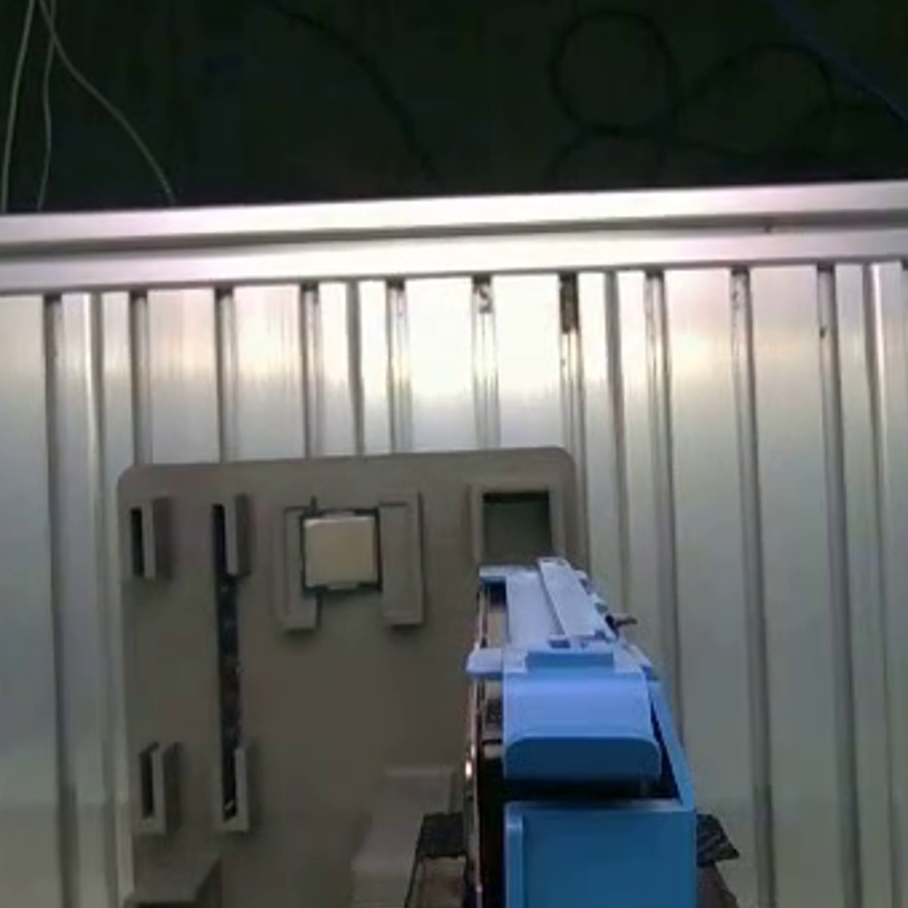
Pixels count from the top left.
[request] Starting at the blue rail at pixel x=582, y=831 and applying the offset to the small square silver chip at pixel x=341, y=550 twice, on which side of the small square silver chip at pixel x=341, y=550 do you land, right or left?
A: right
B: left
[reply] B
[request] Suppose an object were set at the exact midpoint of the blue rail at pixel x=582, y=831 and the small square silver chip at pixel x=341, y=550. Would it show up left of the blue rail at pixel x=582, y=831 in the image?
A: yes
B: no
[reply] A
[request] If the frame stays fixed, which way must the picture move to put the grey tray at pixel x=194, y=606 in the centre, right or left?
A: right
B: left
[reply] A
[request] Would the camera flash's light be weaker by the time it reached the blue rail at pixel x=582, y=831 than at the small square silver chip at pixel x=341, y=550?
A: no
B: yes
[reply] A
